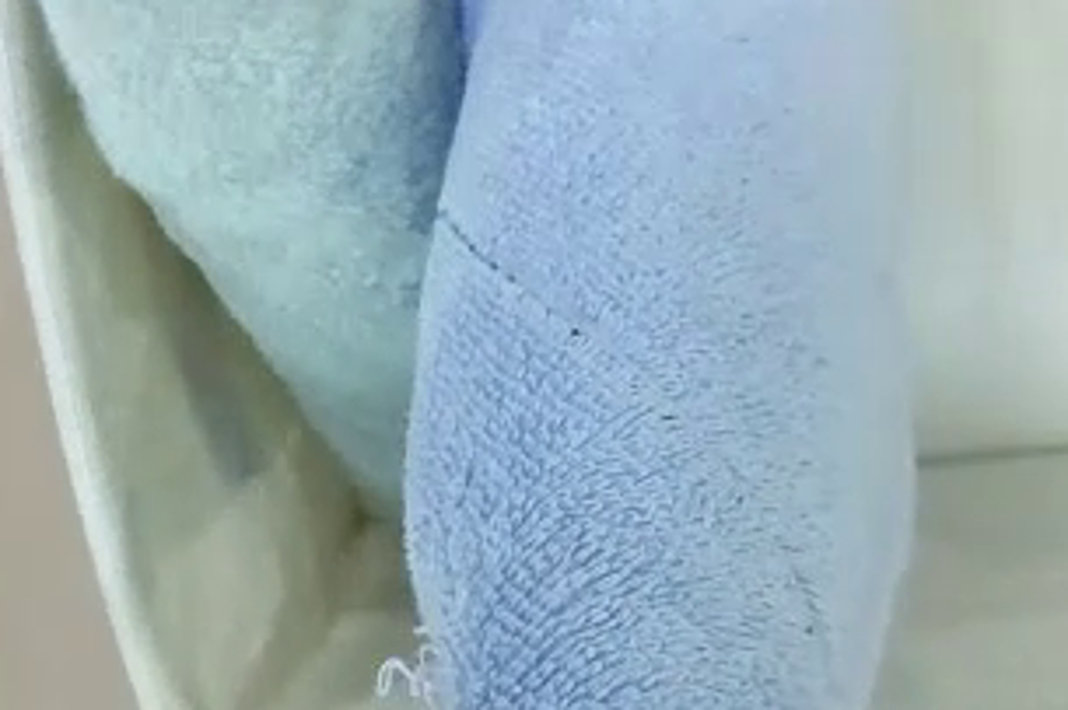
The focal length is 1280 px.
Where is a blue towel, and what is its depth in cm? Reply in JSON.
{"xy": [656, 484], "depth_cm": 11.5}
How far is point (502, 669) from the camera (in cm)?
11.1
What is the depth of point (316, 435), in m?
0.302
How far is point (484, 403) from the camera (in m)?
0.125
